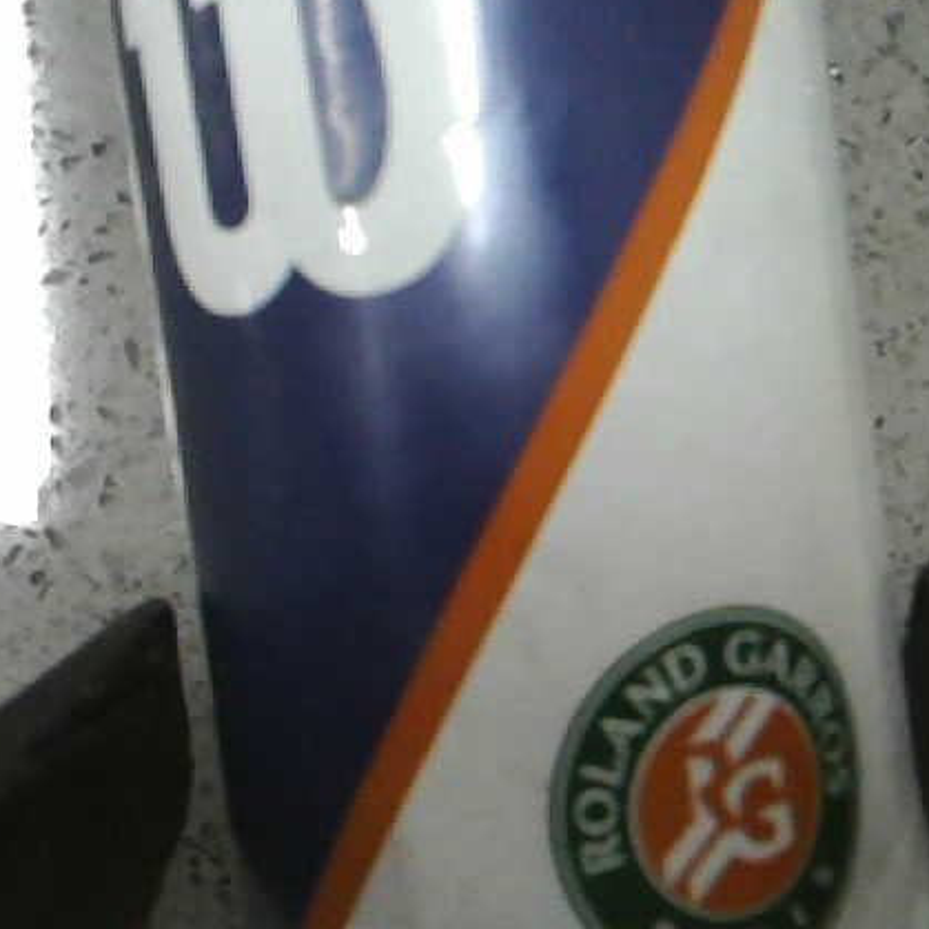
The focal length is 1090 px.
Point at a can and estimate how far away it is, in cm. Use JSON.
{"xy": [484, 196], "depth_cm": 8.2}
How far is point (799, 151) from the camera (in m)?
0.091
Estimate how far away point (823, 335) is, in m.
0.093
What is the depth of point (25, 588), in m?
0.143
